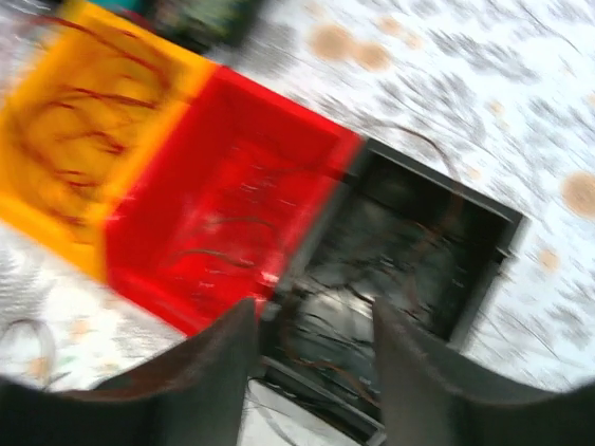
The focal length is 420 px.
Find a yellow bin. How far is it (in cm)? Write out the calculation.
Pixel: (67, 143)
Opposite edges: (28, 234), (137, 25)
Size in pixels = sqrt((137 - 28)^2 + (234 - 25)^2) = 236 px
Real size ≈ 18.0 cm
Depth = focal length * real size / size in pixels = 420 * 18.0 / 236 = 32.0 cm
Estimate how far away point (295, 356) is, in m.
0.319
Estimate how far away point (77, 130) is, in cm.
35.1
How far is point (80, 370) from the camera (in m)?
0.328
